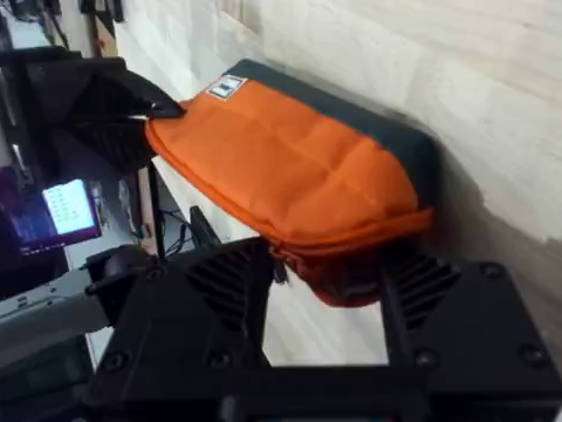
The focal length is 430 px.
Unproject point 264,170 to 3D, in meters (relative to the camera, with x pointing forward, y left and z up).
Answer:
(0.209, 0.008, 0.020)

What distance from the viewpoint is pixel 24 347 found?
0.470 meters

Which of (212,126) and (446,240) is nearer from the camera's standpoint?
(446,240)

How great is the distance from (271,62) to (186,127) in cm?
9.6

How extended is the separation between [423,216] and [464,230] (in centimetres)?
2.1

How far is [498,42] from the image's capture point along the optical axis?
16.0 centimetres

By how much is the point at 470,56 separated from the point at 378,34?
5.9 centimetres

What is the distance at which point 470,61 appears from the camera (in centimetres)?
17.3

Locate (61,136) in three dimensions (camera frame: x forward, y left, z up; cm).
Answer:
(32.8, 15.9, 5.5)

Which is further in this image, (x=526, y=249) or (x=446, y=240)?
(x=446, y=240)

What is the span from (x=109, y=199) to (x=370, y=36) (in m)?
2.669

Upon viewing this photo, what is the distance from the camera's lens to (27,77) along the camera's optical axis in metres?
0.312

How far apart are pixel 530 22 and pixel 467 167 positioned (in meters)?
0.064

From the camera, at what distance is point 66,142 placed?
0.329 metres

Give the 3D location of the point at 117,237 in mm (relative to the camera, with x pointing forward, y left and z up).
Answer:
(2891, 1050, -170)

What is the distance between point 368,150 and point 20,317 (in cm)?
42.8

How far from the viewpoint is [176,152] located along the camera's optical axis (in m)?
0.256

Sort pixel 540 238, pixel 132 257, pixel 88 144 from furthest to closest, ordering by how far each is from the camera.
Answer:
pixel 132 257
pixel 88 144
pixel 540 238

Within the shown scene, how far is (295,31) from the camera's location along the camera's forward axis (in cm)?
28.8

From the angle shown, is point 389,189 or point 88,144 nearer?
point 389,189

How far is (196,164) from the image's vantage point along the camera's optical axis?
23.7 cm

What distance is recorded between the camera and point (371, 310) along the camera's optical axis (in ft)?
0.948

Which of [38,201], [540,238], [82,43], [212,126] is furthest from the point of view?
[82,43]
